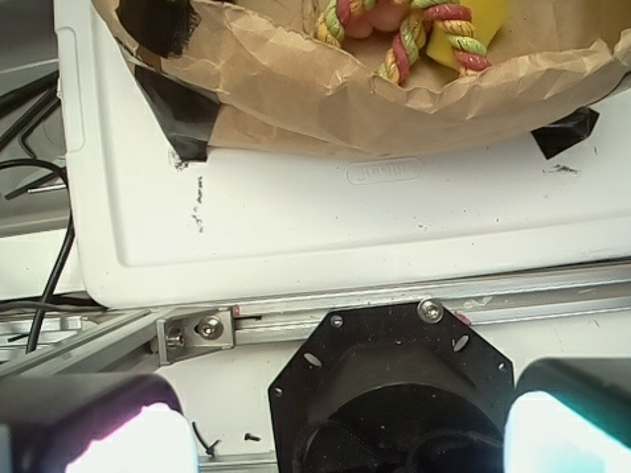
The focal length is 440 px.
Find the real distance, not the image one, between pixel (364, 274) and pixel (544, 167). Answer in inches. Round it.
approximately 5 in
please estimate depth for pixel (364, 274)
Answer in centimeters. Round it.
approximately 28 cm
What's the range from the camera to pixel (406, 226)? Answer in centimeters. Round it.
approximately 28 cm
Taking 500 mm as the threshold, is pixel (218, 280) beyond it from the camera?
no
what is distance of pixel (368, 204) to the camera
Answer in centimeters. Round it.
approximately 28 cm
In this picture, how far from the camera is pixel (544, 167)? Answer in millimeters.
approximately 276 mm
